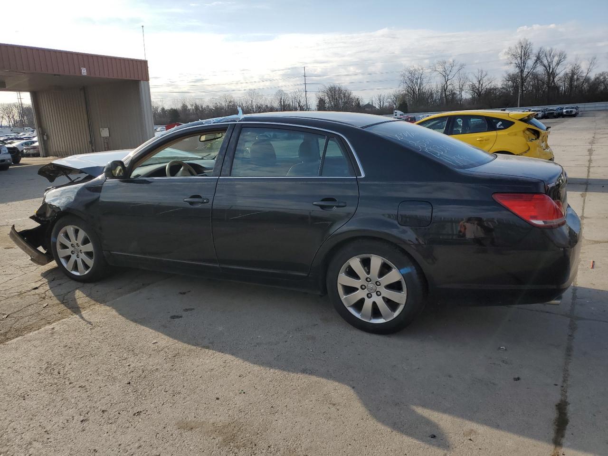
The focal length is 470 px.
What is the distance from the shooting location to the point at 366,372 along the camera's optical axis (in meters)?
3.05

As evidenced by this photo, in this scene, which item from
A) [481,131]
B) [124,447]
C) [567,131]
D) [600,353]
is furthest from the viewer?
[567,131]

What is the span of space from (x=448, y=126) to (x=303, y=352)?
325 inches

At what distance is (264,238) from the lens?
12.4 ft

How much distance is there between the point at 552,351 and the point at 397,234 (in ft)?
4.40

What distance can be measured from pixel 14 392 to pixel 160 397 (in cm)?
96

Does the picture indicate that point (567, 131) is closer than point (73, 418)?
No

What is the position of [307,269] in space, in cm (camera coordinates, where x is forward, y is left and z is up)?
(368, -2, -32)

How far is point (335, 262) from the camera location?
3.55 metres

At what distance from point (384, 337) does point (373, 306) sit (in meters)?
0.25

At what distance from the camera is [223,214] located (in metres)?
3.90

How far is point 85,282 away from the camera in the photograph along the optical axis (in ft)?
15.7

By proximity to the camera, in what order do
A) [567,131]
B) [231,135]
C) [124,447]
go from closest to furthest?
1. [124,447]
2. [231,135]
3. [567,131]

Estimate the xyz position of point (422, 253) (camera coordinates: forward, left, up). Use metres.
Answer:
(3.22, -0.81, -0.18)

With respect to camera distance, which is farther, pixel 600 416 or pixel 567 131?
pixel 567 131

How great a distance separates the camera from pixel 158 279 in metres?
4.95

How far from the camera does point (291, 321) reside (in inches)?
151

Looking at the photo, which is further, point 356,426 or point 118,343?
point 118,343

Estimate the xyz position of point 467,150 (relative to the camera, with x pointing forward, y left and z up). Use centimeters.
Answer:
(393, -137, 65)

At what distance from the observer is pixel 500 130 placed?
32.0 feet

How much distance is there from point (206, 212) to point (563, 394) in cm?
288

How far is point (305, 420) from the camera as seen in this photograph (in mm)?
2605

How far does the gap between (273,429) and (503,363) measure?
1.61m
